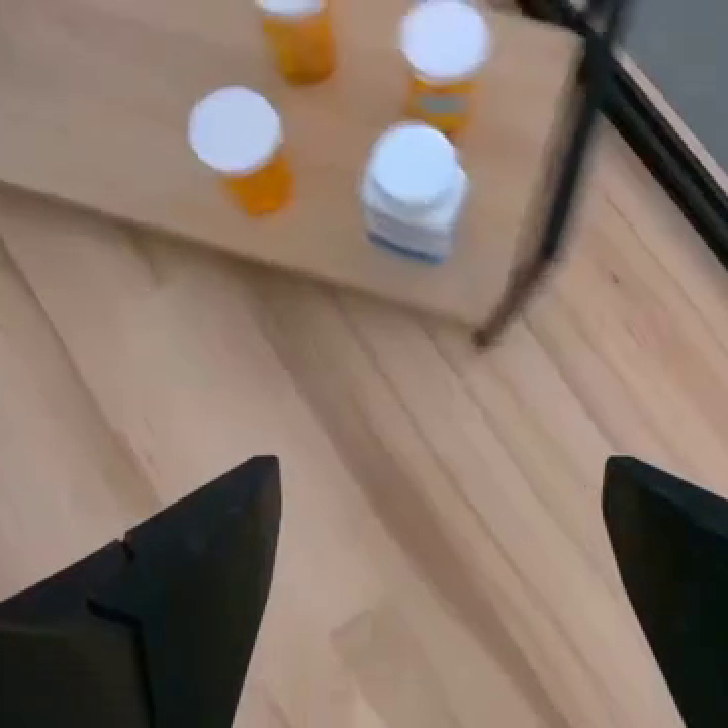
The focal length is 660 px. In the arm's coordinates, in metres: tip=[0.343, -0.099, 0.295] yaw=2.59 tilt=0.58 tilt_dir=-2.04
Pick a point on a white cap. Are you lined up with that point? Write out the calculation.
White cap: pixel (237, 134)
Where the gripper would land: (428, 500)
Error right in the image ~ -0.095 m
Error up in the image ~ 0.177 m
Image right, in the arm's axes = (cos(yaw), sin(yaw)) = (cos(2.59), sin(2.59)) = (-0.852, 0.524)
Image up, in the arm's axes = (-sin(yaw), cos(yaw)) = (-0.524, -0.852)
Move = error right * image right + error up * image up = -0.095 * (-0.852, 0.524) + 0.177 * (-0.524, -0.852) = (-0.012, -0.201) m
Goal = tip + move = (0.343, -0.099) + (-0.012, -0.201) = (0.331, -0.300) m
Distance to move = sqrt((-0.012)**2 + (-0.201)**2) = 0.201 m
Lined up (within 0.02 m)? 0.201 >= 0.02, so no
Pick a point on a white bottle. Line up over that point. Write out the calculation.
White bottle: pixel (417, 180)
Where the gripper would land: (428, 500)
Error right in the image ~ -0.005 m
Error up in the image ~ 0.142 m
Image right, in the arm's axes = (cos(yaw), sin(yaw)) = (cos(2.59), sin(2.59)) = (-0.852, 0.524)
Image up, in the arm's axes = (-sin(yaw), cos(yaw)) = (-0.524, -0.852)
Move = error right * image right + error up * image up = -0.005 * (-0.852, 0.524) + 0.142 * (-0.524, -0.852) = (-0.070, -0.124) m
Goal = tip + move = (0.343, -0.099) + (-0.070, -0.124) = (0.273, -0.223) m
Distance to move = sqrt((-0.070)**2 + (-0.124)**2) = 0.142 m
Lined up to begin with (within 0.02 m)? 0.142 >= 0.02, so no
